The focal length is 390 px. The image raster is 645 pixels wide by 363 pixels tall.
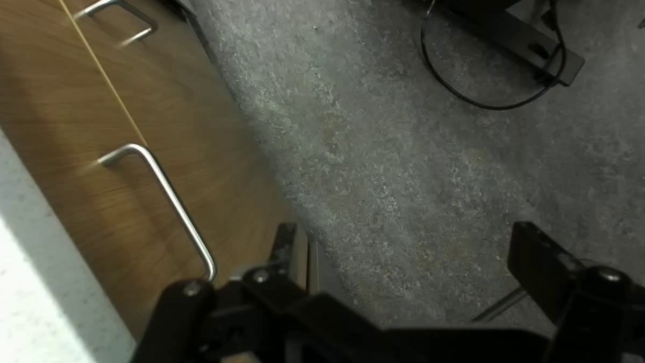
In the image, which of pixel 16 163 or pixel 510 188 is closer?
pixel 16 163

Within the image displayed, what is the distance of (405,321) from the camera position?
105.0 cm

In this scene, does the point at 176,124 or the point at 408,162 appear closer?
the point at 176,124

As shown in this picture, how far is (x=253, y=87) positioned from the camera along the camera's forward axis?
0.964 m

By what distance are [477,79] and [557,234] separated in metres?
0.456

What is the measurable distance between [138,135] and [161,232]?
94 millimetres

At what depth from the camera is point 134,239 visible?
0.247 metres

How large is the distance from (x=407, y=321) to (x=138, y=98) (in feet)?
2.989

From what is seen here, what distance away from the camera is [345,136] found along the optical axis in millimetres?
983

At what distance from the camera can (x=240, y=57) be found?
95.5 centimetres

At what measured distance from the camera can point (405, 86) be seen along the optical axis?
0.972 meters

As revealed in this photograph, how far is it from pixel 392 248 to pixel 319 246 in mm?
236

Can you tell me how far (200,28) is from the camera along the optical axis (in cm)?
94.1

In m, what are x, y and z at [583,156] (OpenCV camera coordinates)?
(0.665, -0.064, 1.005)

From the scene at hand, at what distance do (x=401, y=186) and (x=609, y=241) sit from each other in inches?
22.60

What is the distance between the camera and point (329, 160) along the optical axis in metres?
0.988

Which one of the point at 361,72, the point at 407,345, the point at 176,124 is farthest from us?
the point at 361,72

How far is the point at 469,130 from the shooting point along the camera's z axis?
990 mm

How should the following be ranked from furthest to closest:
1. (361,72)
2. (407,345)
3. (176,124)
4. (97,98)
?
(361,72) > (176,124) > (97,98) > (407,345)

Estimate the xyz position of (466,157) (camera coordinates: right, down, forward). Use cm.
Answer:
(36.4, -6.1, 99.8)

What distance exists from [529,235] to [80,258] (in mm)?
188

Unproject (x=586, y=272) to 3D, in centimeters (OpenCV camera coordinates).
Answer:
(7.9, 2.7, 11.8)
